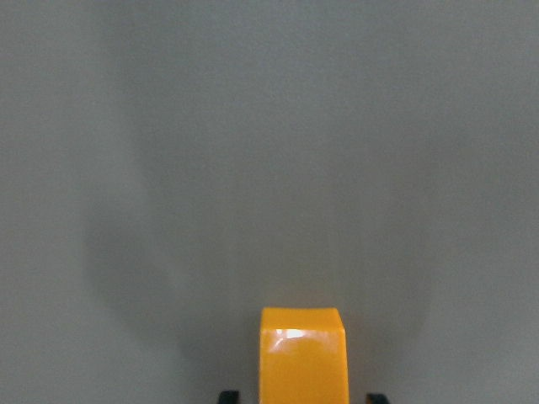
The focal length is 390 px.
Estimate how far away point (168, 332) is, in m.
0.163
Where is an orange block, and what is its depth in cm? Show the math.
Position in the image: (304, 369)
Endpoints: (260, 356), (345, 356)
Size in pixels = 345 - 260 = 85 px
True size ≈ 3.1 cm
Distance from the camera = focal length × true size / size in pixels = 390 × 3.1 / 85 = 14.2 cm
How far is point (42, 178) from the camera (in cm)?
15.5
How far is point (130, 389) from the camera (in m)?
0.166
